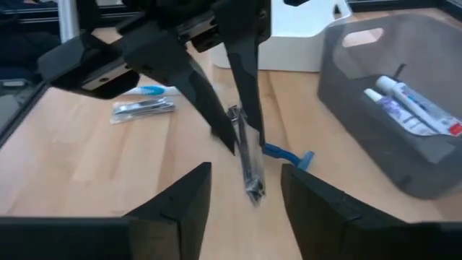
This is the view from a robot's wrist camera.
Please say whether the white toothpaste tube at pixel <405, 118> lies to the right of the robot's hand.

yes

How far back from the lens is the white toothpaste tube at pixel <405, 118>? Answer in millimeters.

246

